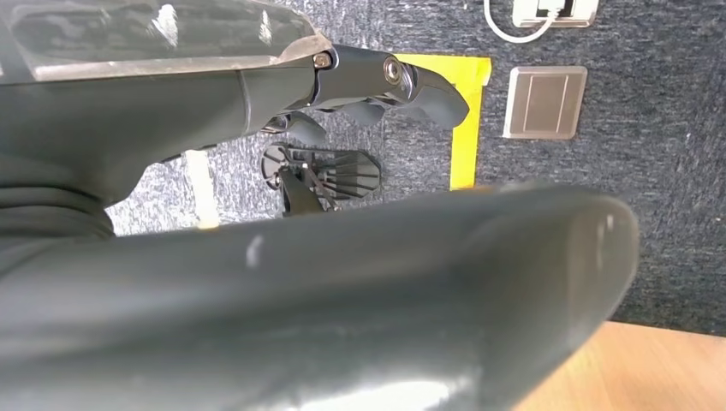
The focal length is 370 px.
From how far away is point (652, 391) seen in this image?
2.182 feet

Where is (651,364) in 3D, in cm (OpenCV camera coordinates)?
(58.2, 31.6, 74.1)

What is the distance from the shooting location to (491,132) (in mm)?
709

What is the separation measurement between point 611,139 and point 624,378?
1.503ft

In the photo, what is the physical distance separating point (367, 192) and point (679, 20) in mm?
606

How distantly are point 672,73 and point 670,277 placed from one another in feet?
1.458

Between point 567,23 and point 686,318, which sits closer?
point 567,23

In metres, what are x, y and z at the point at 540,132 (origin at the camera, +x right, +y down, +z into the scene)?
(0.334, -0.146, 0.697)

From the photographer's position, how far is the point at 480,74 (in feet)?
2.160

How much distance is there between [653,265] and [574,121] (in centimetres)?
39.0

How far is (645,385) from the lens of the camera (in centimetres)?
68.3

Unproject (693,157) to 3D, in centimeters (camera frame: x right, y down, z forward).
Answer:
(62.0, -9.8, 68.9)

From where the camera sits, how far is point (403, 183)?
2.579 feet

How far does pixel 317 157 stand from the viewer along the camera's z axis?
29.92 inches

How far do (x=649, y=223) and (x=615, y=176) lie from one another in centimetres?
13.8

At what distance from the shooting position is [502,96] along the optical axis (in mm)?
679

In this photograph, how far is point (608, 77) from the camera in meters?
0.645

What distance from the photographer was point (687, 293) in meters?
0.812

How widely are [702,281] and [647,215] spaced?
0.219 meters
